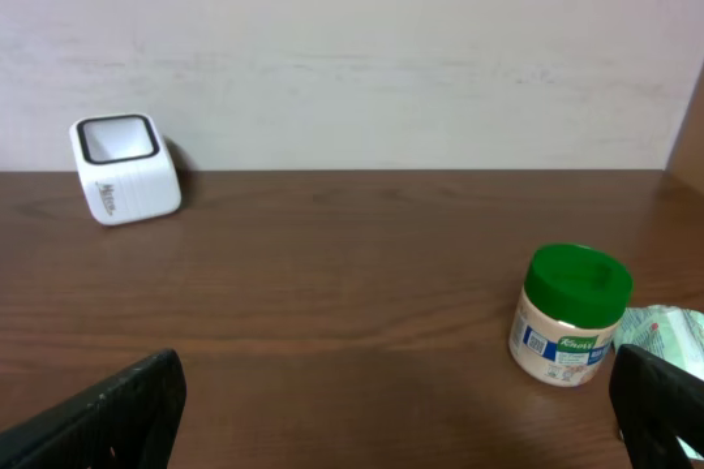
How far should the end effector advance along its axis to be level with the jar seen at [576, 284]? Measure in cm. Round it. Digits only.

16

How far away along the pointing direction is the pale green packet seen at [670, 331] from the gripper fingertips? Measure in cm. Round it. Digits only.

17

The pale green packet seen at [670, 331]: left or right of the hand?

right

In the left-right direction, how far is the jar seen at [576, 284] from the fingers? Measure in cm. Round it. Digits only. Use signs: + is right.

11

